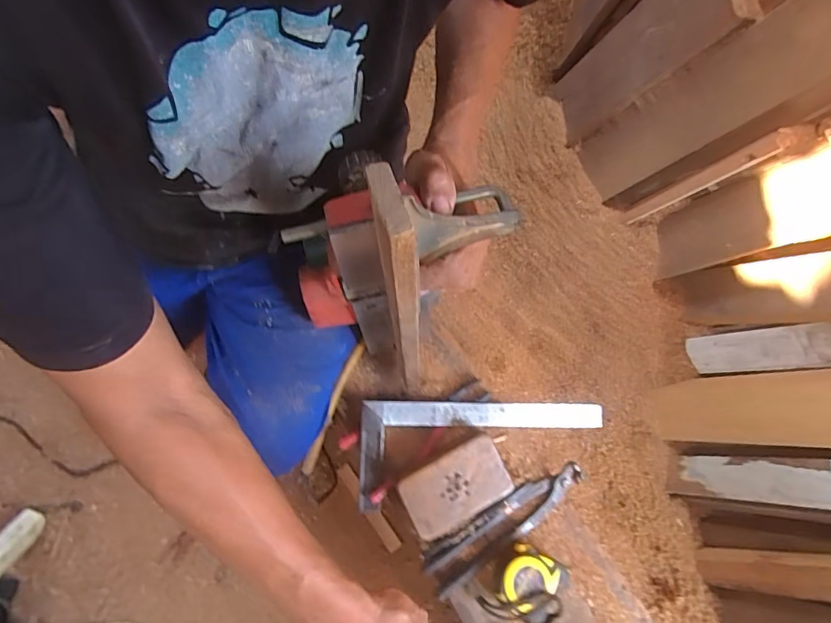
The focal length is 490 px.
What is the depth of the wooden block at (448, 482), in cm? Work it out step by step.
Edges: (408, 516), (502, 461)
Real span ≈ 12.6 cm
Span in pixels = √((502 - 408)² + (516 - 461)²) = 109 px
Depth = focal length · real span / span in pixels = 490 · 12.6 / 109 = 56.6 cm
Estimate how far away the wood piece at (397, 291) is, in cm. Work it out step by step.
Edges: (379, 163), (416, 389)
Real span ≈ 18.1 cm
Span in pixels = √((416 - 379)² + (389 - 163)²) = 229 px
Depth = focal length · real span / span in pixels = 490 · 18.1 / 229 = 38.7 cm
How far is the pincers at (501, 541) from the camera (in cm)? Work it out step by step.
Edges: (568, 462), (446, 598)
Real span ≈ 21.4 cm
Span in pixels = √((568 - 446)² + (598 - 462)²) = 183 px
Depth = focal length · real span / span in pixels = 490 · 21.4 / 183 = 57.3 cm
